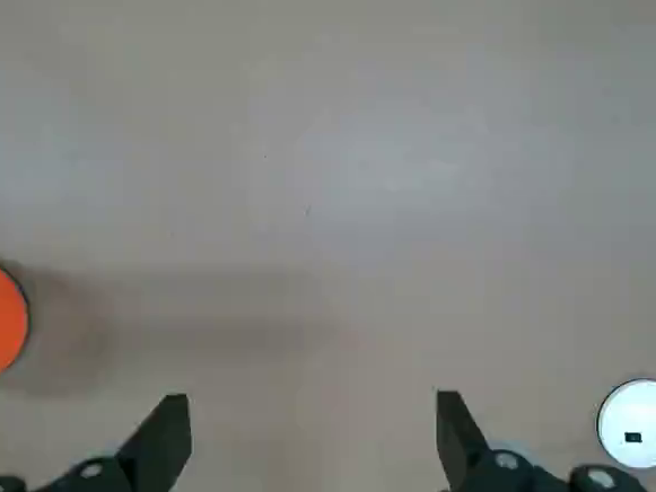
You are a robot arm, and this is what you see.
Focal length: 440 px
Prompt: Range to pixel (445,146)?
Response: Roughly 25 in from the viewpoint.

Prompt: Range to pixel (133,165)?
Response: Roughly 25 in from the viewpoint.

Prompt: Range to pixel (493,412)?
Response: Roughly 26 in from the viewpoint.

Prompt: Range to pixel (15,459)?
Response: Roughly 26 in from the viewpoint.

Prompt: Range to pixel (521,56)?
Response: Roughly 24 in from the viewpoint.

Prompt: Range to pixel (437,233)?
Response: Roughly 25 in from the viewpoint.

